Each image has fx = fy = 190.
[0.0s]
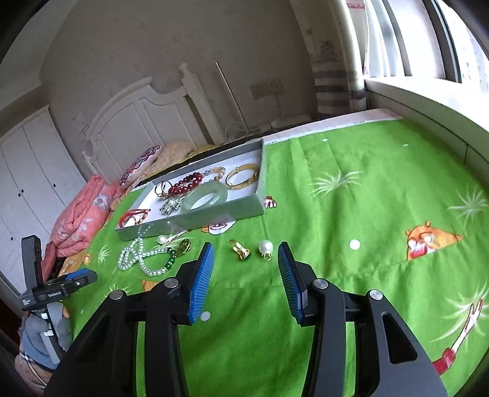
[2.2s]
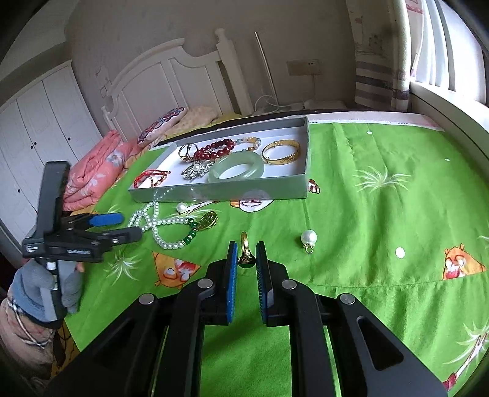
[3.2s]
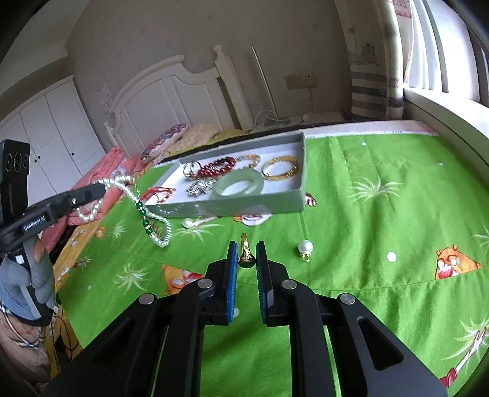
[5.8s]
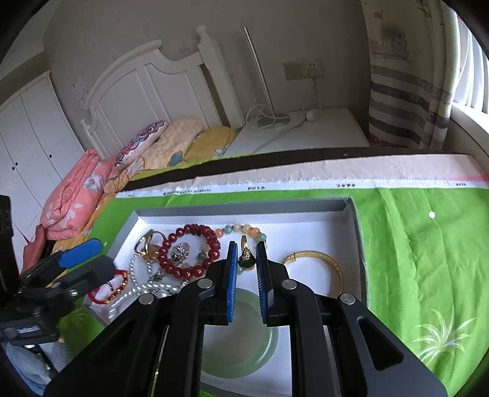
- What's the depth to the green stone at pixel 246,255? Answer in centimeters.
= 12.4
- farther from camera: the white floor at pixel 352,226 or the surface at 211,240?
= surface at 211,240
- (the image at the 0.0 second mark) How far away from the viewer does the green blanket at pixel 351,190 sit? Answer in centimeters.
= 18.7
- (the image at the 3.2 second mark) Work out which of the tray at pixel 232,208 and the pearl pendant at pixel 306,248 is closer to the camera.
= pearl pendant
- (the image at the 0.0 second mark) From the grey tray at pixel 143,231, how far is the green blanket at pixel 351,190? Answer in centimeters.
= 30.6
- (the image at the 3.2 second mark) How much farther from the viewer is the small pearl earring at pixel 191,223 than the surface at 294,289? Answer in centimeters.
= 17.9
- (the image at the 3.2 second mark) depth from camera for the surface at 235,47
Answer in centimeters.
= 79.6
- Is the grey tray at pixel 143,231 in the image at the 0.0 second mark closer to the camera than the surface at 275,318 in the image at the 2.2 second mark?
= no
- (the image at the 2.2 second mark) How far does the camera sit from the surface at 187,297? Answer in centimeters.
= 6.7
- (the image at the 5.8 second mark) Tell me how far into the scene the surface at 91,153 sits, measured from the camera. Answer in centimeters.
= 89.0
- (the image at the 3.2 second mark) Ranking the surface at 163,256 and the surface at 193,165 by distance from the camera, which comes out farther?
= surface at 193,165
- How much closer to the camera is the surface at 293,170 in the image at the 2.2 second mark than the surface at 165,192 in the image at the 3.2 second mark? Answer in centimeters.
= 12.5
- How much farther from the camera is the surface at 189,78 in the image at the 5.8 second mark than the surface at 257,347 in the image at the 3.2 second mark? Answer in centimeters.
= 66.4
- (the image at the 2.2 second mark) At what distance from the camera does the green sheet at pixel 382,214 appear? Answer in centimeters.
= 14.2
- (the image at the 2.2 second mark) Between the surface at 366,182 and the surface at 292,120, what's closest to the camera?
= surface at 366,182
